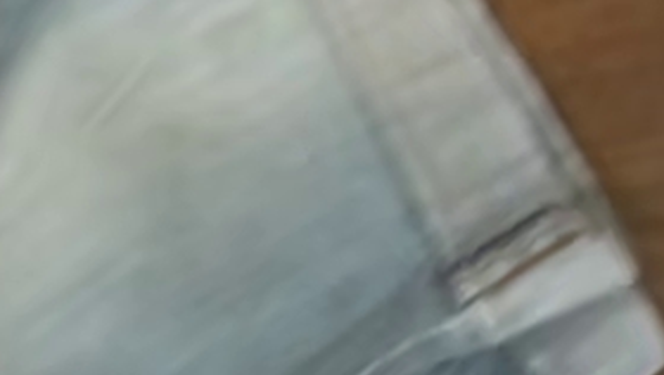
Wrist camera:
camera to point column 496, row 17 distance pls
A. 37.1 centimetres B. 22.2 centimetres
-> B
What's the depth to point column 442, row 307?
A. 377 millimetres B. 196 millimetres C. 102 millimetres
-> B
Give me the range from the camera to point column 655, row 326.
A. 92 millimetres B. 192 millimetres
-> B
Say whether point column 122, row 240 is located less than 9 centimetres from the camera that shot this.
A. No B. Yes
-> A
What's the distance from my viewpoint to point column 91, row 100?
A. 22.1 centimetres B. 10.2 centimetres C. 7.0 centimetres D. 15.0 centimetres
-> A
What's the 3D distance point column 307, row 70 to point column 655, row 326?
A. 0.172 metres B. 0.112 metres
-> B
